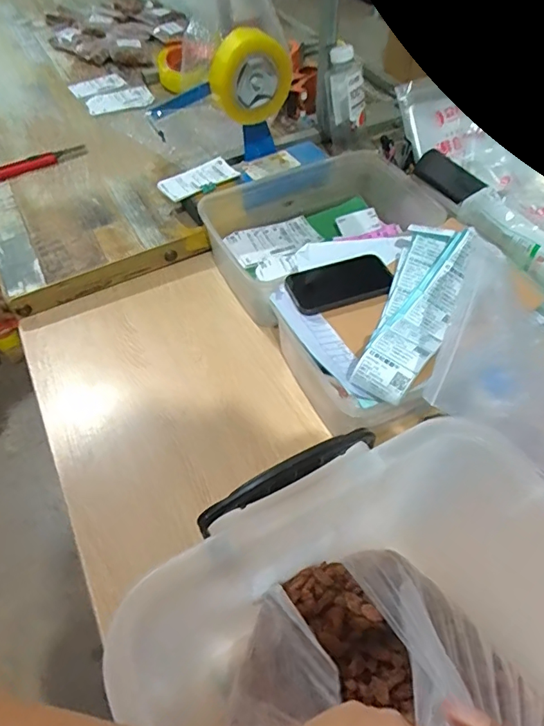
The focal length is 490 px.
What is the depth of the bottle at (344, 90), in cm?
88.6
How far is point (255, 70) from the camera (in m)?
0.75
